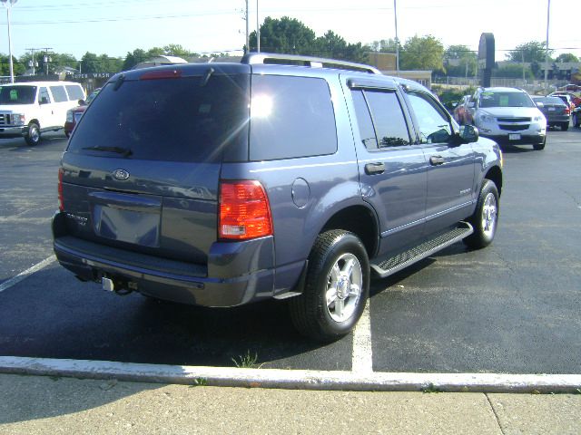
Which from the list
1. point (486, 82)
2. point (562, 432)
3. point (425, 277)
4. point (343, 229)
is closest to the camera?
point (562, 432)

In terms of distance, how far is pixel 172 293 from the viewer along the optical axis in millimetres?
3697

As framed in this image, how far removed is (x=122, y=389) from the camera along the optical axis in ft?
11.8

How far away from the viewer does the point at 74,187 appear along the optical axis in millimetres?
4238

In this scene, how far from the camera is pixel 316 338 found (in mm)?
4250

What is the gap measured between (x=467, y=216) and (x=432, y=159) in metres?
1.35

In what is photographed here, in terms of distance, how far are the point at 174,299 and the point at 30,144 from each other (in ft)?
62.7

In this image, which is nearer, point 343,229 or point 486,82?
point 343,229

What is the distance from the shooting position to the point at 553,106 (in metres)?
26.1

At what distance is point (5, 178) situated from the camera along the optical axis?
1282 cm

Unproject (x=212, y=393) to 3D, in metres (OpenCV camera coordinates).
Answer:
(-0.47, 1.06, 3.57)

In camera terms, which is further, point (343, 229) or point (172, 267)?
point (343, 229)

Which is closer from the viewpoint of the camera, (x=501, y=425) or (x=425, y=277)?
(x=501, y=425)

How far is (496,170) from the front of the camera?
7.06 metres

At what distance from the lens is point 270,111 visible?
3.80m

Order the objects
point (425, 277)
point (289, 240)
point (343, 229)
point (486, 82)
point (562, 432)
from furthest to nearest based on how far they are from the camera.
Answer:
point (486, 82) > point (425, 277) > point (343, 229) > point (289, 240) > point (562, 432)

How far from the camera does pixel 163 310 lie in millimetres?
5035

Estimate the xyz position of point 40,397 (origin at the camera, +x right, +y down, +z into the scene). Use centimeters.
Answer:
(-149, 107, 353)

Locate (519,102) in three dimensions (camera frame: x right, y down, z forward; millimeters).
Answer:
(7210, -3612, 18625)

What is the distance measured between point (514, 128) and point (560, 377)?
14.9 m

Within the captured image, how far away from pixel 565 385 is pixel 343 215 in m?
1.84

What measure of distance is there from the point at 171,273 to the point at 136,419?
87 centimetres

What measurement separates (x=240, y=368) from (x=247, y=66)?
196 centimetres
